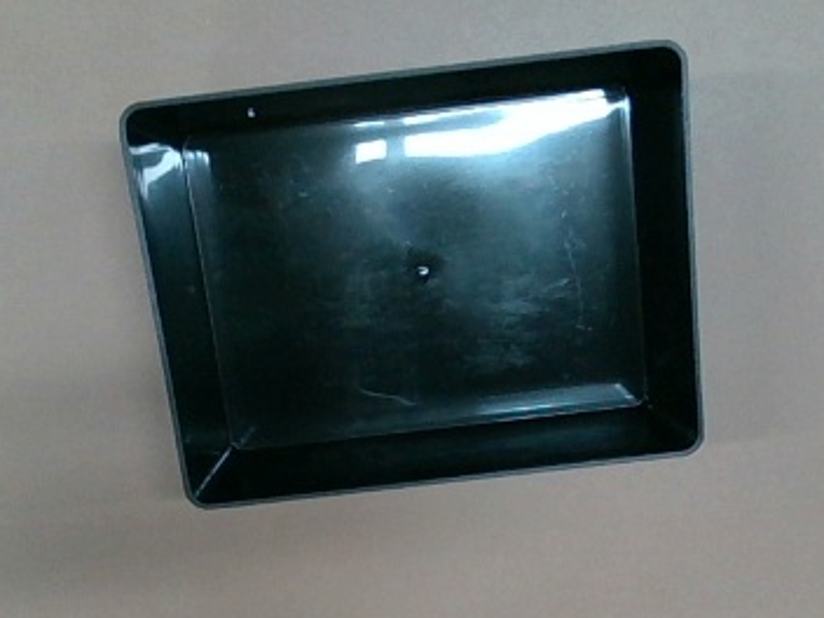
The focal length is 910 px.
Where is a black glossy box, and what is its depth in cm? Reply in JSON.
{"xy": [422, 277], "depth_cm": 62.4}
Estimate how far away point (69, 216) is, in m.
0.613
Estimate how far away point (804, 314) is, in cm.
63.2
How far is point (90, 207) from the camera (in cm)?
61.2
